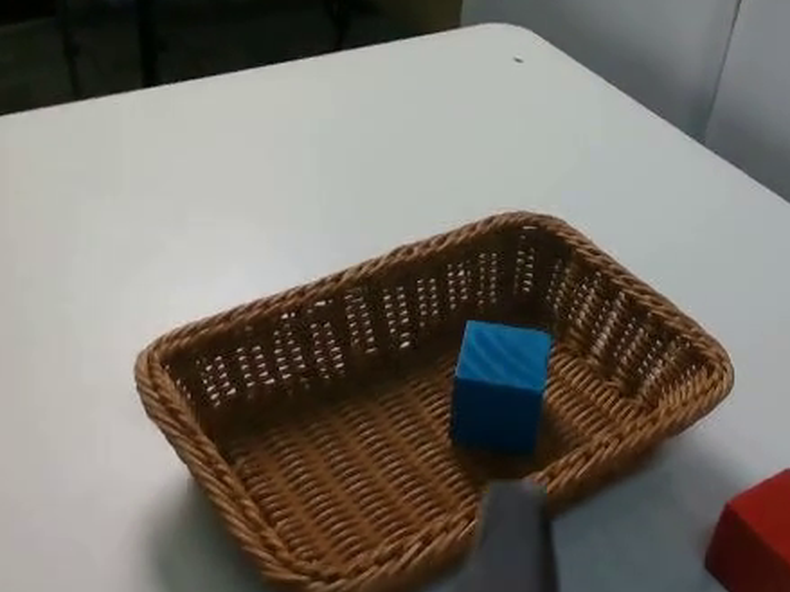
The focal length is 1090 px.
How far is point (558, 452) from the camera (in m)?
0.623
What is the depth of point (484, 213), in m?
0.835
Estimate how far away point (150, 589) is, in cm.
53.9
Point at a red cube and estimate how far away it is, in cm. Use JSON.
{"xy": [780, 549], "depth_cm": 53.5}
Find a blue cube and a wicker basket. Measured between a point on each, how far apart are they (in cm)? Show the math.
Blue cube: at (501, 376), depth ≈ 59.1 cm
Wicker basket: at (299, 400), depth ≈ 63.9 cm
Offset across the image ≈ 11.7 cm
Depth offset = 63.9 - 59.1 = 4.8 cm
Distance = √(offset across the image² + depth offset²) = √(11.7² + 4.8²) = 12.6 cm
